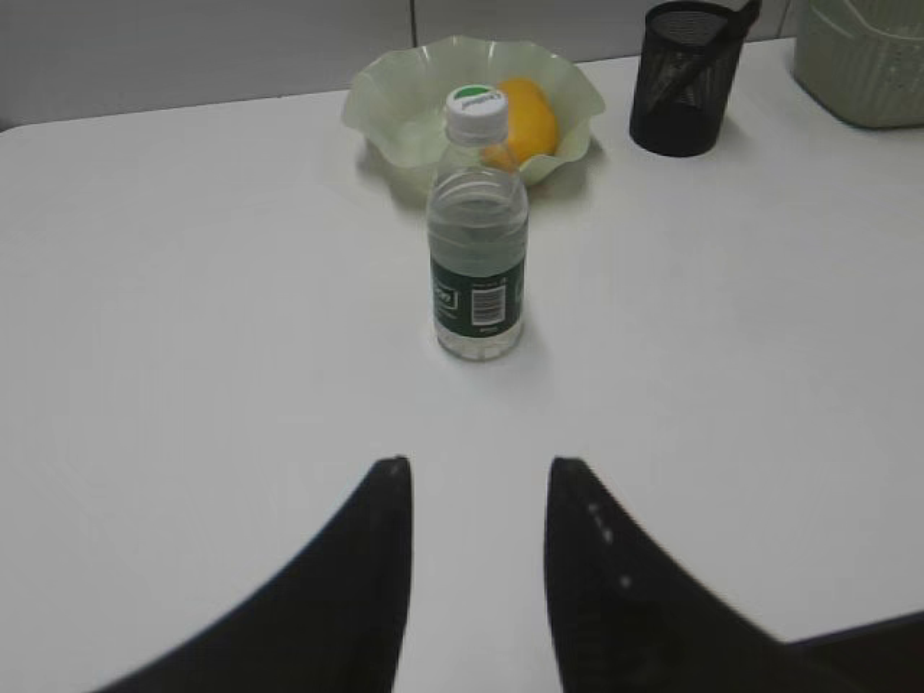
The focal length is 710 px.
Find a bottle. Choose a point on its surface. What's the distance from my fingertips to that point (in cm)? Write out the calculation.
Where the fingertips would meet: at (478, 531), depth ≈ 12.0 cm
Bottle: at (477, 205), depth ≈ 37.6 cm
Ahead = object depth − fingertip depth = 37.6 − 12.0 = 25.6 cm
Right of the fingertips ≈ 0.5 cm
Down from the fingertips ≈ -9.7 cm
Total distance = √(ahead² + right² + down²) = √(25.6² + 0.5² + (-9.7)²) = 27.4 cm
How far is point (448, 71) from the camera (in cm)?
65.4
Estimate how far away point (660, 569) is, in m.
0.083
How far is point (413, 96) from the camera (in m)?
0.646
